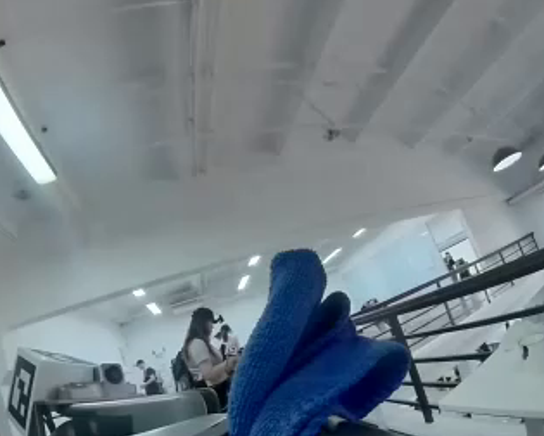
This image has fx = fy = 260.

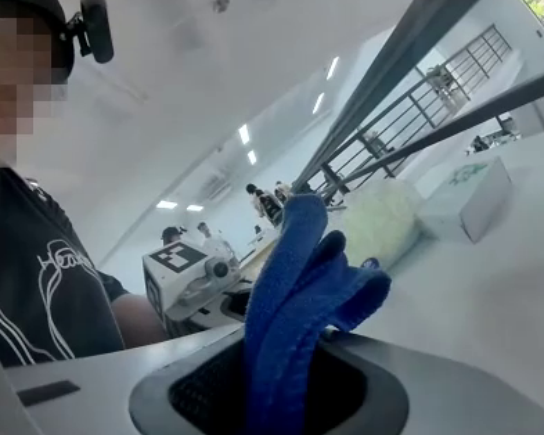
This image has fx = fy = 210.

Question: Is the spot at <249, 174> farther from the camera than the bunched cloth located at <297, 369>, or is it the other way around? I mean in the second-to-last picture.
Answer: The spot at <249, 174>

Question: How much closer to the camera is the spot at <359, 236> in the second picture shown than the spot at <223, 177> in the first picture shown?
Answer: 3.53 metres

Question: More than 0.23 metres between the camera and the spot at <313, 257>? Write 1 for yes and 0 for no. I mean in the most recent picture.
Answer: 0

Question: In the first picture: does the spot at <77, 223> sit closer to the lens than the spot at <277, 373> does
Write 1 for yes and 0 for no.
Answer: 0

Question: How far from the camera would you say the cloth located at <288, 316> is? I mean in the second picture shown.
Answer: ~0.08 metres

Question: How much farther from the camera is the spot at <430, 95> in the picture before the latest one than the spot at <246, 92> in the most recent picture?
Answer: 1.07 metres

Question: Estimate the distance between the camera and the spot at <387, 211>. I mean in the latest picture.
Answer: ~0.22 metres

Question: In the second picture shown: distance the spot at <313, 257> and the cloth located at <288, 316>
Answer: ~0.03 metres

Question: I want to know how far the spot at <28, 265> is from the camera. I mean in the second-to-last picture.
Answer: ~2.62 metres

